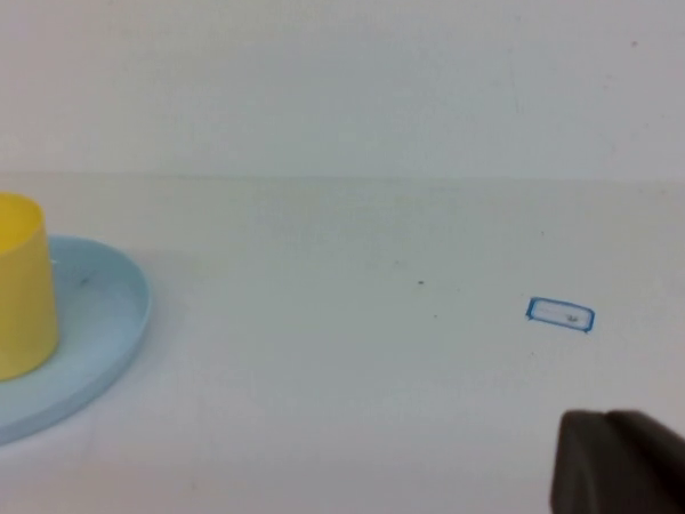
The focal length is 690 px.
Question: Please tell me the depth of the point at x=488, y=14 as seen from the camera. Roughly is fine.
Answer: 52 centimeters

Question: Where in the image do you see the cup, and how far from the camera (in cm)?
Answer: x=10, y=284, 35 centimeters

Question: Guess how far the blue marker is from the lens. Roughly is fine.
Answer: not visible

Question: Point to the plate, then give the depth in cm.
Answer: x=99, y=328, 42 centimeters

